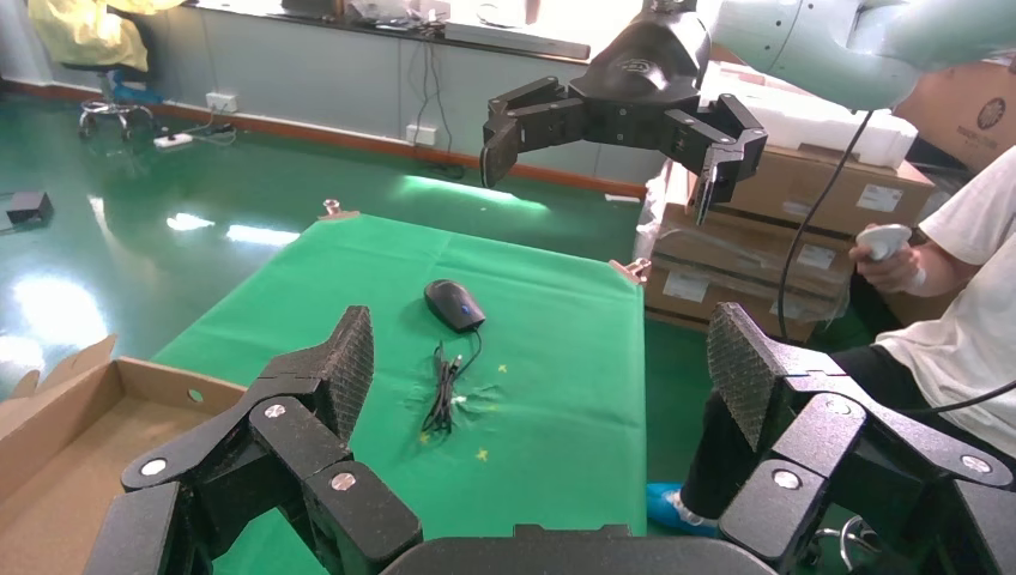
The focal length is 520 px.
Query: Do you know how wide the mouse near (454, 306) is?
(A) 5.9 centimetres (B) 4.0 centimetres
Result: (A) 5.9 centimetres
